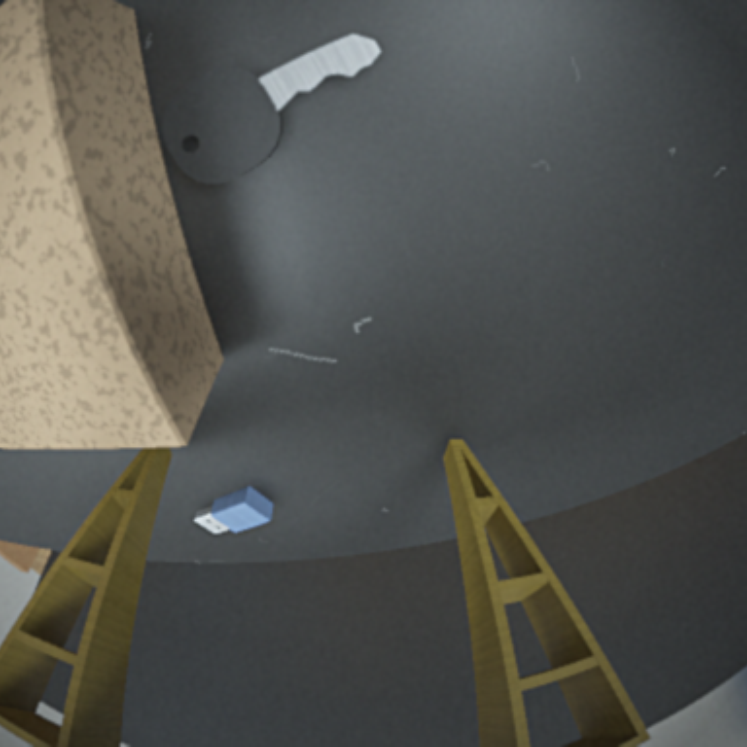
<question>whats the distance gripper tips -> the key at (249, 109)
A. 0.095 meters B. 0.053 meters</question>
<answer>A.</answer>
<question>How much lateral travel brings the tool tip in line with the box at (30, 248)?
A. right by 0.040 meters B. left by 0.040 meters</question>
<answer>B.</answer>
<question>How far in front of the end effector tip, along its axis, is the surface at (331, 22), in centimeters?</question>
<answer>1.1 centimeters</answer>
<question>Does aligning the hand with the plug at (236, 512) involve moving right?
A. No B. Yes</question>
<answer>A.</answer>
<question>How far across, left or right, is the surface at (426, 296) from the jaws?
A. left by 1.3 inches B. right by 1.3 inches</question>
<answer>B.</answer>
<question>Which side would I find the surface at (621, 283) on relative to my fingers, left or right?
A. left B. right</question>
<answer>B.</answer>
